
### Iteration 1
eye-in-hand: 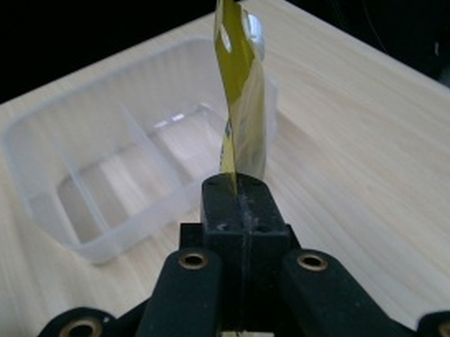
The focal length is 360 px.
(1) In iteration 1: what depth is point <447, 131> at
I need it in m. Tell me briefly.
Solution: Somewhere near 0.405 m.
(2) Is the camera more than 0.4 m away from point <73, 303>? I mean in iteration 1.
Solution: Nope

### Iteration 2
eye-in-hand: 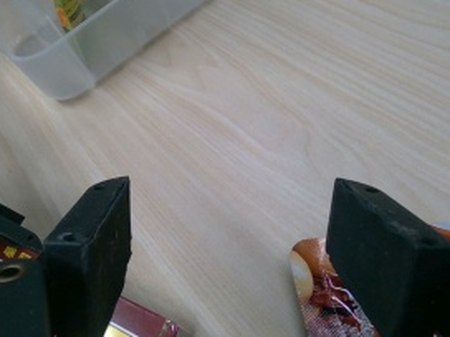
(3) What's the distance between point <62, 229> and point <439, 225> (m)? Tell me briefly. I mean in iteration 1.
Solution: About 0.346 m apart.
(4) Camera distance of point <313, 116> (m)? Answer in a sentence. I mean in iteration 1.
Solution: That's 0.432 m.
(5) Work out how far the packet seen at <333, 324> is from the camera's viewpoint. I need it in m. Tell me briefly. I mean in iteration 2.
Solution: Around 0.149 m.
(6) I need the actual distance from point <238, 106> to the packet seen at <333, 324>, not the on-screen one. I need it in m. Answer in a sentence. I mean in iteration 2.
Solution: The distance is about 0.139 m.
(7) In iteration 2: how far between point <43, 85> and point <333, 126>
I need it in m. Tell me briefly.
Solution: ~0.195 m
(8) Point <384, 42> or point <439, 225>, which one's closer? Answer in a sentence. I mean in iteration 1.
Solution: I'd say point <439, 225>.
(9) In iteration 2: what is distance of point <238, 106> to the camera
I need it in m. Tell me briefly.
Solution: About 0.235 m.
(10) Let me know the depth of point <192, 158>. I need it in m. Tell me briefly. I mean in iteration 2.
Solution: 0.219 m.
